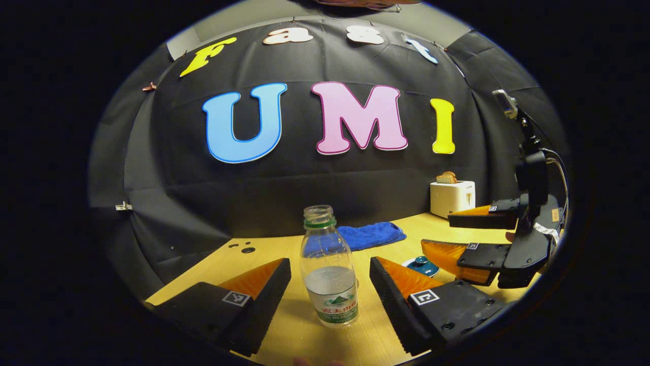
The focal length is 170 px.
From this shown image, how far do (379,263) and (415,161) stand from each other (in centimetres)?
60.3

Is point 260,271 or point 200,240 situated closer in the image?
point 260,271

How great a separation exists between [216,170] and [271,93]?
0.369 metres

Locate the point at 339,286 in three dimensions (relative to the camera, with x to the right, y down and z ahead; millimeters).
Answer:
(16, 124, 145)

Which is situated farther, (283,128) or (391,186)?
(391,186)

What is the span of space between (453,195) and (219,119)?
0.940 m

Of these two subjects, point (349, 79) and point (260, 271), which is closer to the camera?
point (260, 271)

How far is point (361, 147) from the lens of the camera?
544 millimetres

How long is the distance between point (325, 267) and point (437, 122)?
0.799 meters

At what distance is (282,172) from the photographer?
0.528 metres

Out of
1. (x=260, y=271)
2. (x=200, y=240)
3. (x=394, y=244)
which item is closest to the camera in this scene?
(x=260, y=271)

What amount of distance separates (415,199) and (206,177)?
0.844 metres

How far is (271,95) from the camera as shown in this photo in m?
0.466

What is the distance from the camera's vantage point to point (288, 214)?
0.574 meters

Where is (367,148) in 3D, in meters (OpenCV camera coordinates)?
(0.152, -0.151, 0.556)

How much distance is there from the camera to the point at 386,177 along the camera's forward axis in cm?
59.2

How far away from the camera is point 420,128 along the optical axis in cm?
57.3

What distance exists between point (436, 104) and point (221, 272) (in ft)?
3.721

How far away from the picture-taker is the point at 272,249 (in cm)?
49.2

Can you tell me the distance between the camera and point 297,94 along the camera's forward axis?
48.3 centimetres

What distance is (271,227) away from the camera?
1.902ft

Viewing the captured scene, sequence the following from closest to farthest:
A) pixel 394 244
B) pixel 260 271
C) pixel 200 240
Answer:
pixel 260 271 → pixel 394 244 → pixel 200 240

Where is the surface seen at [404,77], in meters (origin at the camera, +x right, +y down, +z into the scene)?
(0.367, -0.566, 0.522)
